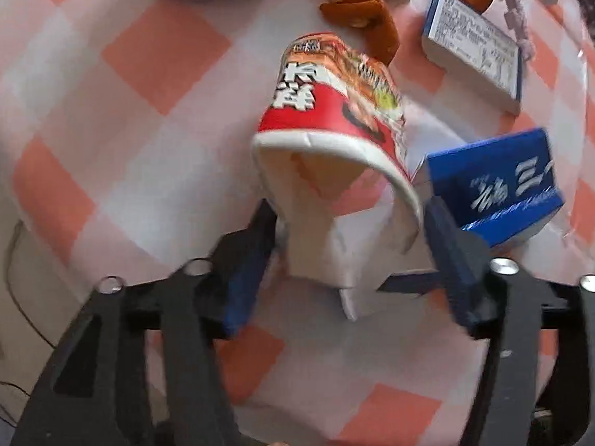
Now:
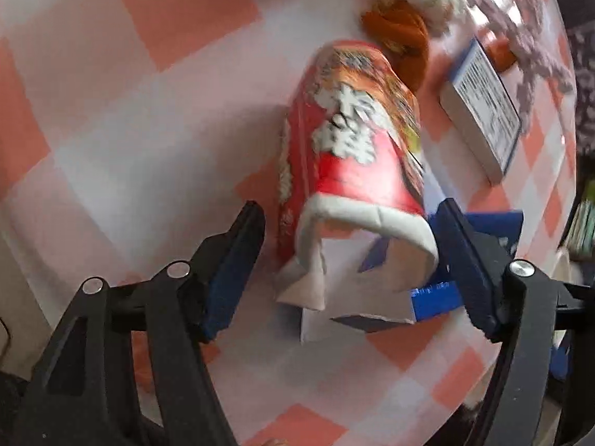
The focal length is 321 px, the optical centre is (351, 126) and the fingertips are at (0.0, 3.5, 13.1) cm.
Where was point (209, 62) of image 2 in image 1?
[202, 94]
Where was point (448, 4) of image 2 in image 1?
out of view
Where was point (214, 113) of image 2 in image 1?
[221, 133]
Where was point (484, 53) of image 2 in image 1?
out of view
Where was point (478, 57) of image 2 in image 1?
[447, 3]
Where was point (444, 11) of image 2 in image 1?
out of view
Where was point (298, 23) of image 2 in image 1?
[268, 36]
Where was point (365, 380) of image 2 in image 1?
[442, 346]
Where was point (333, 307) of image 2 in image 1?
[369, 279]
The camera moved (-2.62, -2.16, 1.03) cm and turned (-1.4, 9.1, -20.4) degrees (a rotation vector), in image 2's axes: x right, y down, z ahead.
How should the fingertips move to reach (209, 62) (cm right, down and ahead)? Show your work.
Match in image 1: (202, 94)
Lens distortion: noticeable, but triangulation still works here
Corrected for the turn = (202, 94) rotated by (1.4, -9.1, 20.4) degrees = (160, 19)
Parallax in x = 160 - 209 = -49 px
Pixels from centre = 160 - 351 = -191 px
Depth = (focal length · move right - pixels from centre · move ahead) / parallax = (321 · (-2.62) - (-191) · 1.03) / (-49) = (-841.02 - (-196.73)) / (-49) = -644.29 / (-49) = 13.1 cm
Right of the camera ≈ -6.3 cm
Down from the camera ≈ -2.9 cm
Offset = (right, down, depth) - fingertips = (-6.3, -2.9, 13.1) - (0.0, 3.5, 13.1) = (-6.3, -6.4, 0.0) cm
If I closed now, would that point be between the fingertips? no
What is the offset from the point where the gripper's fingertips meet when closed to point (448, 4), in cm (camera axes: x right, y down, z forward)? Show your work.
Match in image 1: out of view, so can't triangulate
Estimated depth ≈ 18.2 cm
Right of the camera ≈ 6.0 cm
Down from the camera ≈ -7.6 cm
Offset = (right, down, depth) - fingertips = (6.0, -7.6, 18.2) - (0.0, 3.5, 13.1) = (6.0, -11.1, 5.1) cm
If I closed now, would that point be between the fingertips? no
